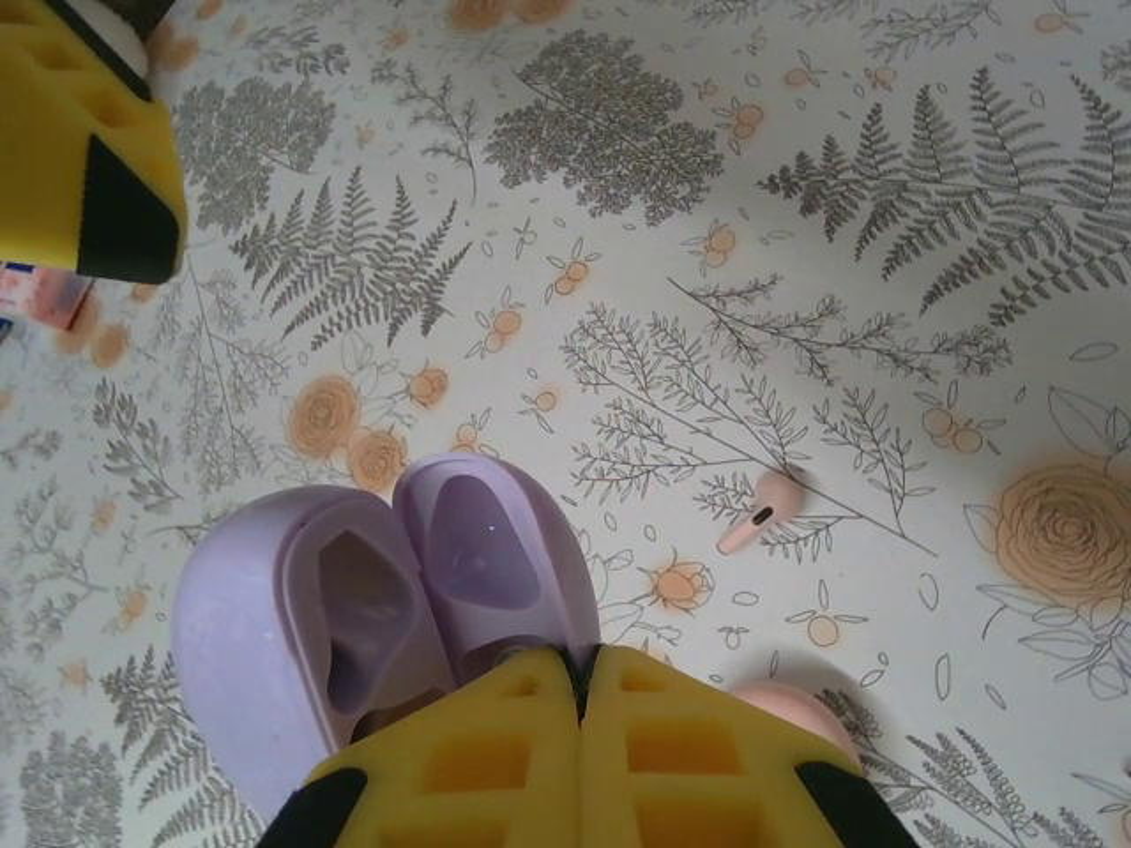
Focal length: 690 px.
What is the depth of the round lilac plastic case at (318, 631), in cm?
8.2
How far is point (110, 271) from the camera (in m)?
0.14
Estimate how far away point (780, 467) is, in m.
0.24
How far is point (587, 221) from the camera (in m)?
0.30
